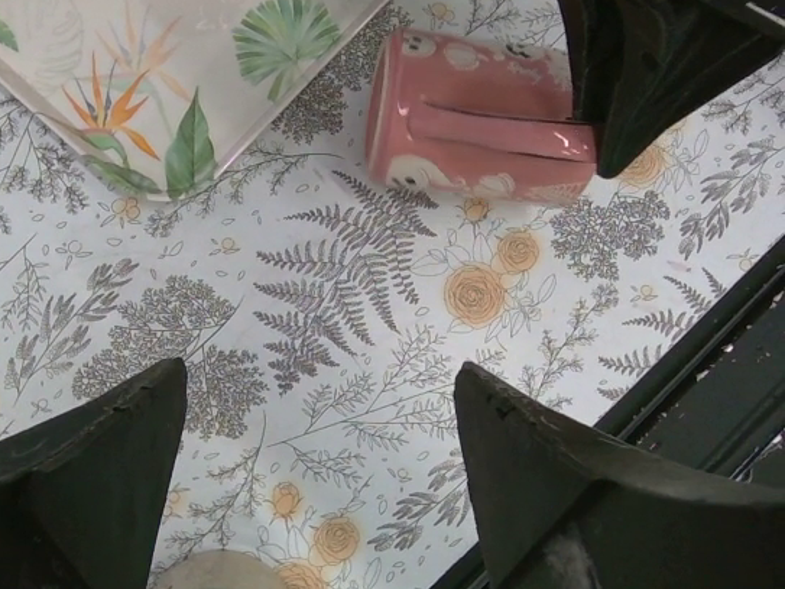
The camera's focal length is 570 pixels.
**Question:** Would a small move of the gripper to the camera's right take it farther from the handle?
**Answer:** no

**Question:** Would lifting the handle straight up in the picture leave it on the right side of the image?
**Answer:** yes

